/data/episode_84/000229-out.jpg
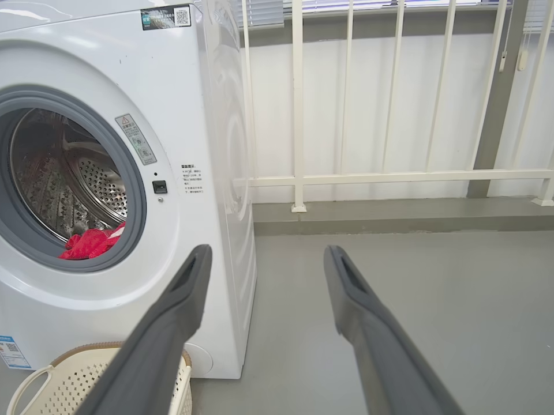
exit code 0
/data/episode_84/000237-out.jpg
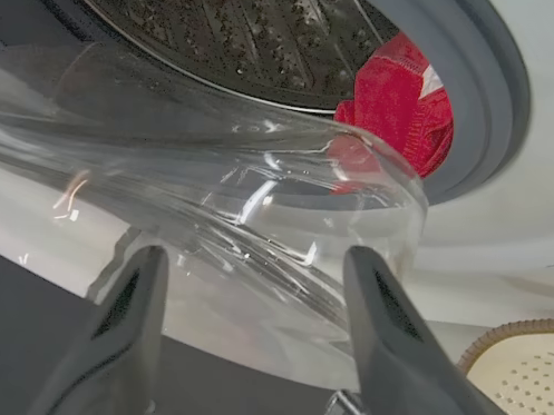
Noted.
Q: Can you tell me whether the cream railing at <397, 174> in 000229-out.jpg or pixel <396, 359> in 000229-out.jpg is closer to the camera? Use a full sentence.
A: For the cream railing at <397, 174> in 000229-out.jpg versus pixel <396, 359> in 000229-out.jpg, closer to the camera is pixel <396, 359> in 000229-out.jpg.
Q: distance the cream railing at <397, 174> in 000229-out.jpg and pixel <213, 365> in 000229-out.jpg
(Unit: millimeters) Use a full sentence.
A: The distance from the cream railing at <397, 174> in 000229-out.jpg to pixel <213, 365> in 000229-out.jpg is 1189 millimetres.
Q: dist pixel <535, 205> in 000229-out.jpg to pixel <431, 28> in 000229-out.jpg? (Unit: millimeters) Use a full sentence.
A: The actual distance between pixel <535, 205> in 000229-out.jpg and pixel <431, 28> in 000229-out.jpg is close to 955 millimetres.
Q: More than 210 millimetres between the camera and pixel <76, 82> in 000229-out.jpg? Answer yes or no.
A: yes
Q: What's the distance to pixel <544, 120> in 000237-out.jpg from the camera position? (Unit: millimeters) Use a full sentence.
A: The camera sees pixel <544, 120> in 000237-out.jpg at a depth of 254 millimetres.
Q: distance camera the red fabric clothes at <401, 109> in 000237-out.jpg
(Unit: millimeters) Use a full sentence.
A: Along the camera's viewing axis, the red fabric clothes at <401, 109> in 000237-out.jpg is 376 millimetres out.
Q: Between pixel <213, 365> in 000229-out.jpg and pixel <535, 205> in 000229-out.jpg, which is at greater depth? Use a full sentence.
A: Ranking pixel <213, 365> in 000229-out.jpg and pixel <535, 205> in 000229-out.jpg by depth, the farther comes out as pixel <535, 205> in 000229-out.jpg.
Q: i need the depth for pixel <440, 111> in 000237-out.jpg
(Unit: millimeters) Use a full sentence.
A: Pixel <440, 111> in 000237-out.jpg appears at a camera distance of 320 millimetres.
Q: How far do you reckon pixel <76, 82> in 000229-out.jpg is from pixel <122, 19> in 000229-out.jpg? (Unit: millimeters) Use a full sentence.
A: Pixel <76, 82> in 000229-out.jpg and pixel <122, 19> in 000229-out.jpg are 122 millimetres apart.
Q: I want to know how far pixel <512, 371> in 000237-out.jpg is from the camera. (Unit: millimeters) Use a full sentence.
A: In camera coordinates, pixel <512, 371> in 000237-out.jpg has a depth of 503 millimetres.
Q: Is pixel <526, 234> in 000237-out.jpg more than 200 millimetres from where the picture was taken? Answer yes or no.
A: yes
